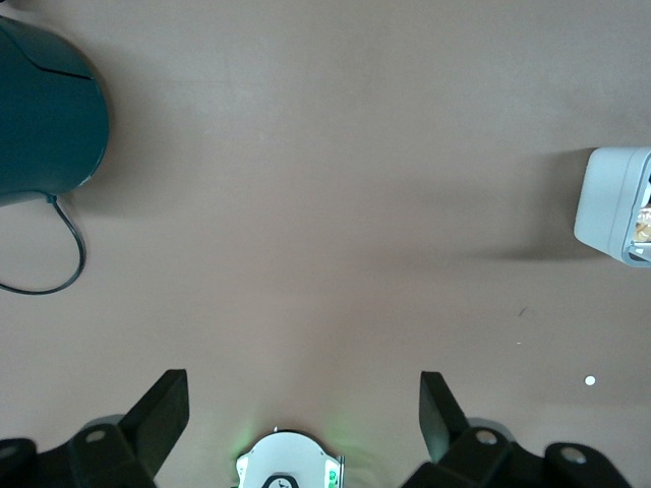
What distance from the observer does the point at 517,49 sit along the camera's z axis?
534 mm

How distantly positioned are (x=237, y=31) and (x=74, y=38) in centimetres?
22.5

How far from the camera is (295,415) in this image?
0.702 m

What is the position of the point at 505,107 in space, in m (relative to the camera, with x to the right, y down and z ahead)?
(0.250, -0.200, 0.555)

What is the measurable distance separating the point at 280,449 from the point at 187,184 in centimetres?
47.6

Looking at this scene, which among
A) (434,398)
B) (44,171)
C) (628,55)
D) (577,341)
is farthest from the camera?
(577,341)

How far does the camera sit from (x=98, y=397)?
27.41 inches

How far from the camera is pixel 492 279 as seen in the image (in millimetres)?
627

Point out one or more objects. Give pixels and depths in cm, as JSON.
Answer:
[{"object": "bin", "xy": [613, 203], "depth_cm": 50.5}]

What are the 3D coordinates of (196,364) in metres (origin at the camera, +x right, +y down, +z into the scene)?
(-0.227, 0.200, 0.676)

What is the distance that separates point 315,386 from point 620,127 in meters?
0.619

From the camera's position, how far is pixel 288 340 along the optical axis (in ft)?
2.167

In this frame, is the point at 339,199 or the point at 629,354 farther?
the point at 629,354

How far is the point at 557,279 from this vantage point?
0.625 metres

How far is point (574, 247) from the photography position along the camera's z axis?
610mm

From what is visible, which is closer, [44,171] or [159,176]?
[44,171]

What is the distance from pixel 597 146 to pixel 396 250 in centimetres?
32.7

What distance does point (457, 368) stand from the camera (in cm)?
67.2
